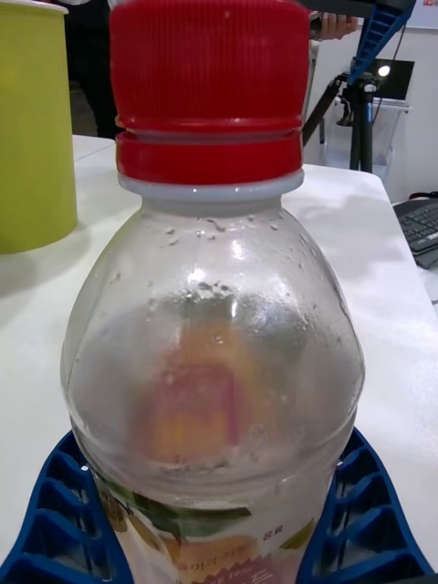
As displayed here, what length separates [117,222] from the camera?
19.07 inches

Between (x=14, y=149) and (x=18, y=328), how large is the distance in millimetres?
179

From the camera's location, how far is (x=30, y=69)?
12.77 inches

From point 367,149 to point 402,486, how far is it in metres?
1.238

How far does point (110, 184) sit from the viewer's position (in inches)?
23.73

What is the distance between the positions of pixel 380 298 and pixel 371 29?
27.7 cm

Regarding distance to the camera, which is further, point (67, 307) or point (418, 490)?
point (67, 307)

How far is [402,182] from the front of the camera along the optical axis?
2252mm

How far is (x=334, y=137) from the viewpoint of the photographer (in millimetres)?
2221

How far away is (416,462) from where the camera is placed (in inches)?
8.88

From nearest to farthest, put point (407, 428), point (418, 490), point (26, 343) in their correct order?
point (418, 490) < point (407, 428) < point (26, 343)

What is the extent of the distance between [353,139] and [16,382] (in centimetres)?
132.1

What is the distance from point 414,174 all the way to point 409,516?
2.458m

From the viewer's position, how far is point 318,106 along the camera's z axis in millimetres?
1214

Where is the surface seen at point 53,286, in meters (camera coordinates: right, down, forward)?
(-0.164, -0.008, 0.357)

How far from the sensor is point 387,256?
1.478 ft

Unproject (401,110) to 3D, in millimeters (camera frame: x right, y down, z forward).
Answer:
(1076, -1070, 2076)

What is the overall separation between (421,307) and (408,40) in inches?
88.57

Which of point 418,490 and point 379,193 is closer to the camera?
point 418,490

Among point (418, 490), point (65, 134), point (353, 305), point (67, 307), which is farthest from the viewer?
point (65, 134)

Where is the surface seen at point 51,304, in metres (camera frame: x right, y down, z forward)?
(-0.155, 0.010, 0.334)

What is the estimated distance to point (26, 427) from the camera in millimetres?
229
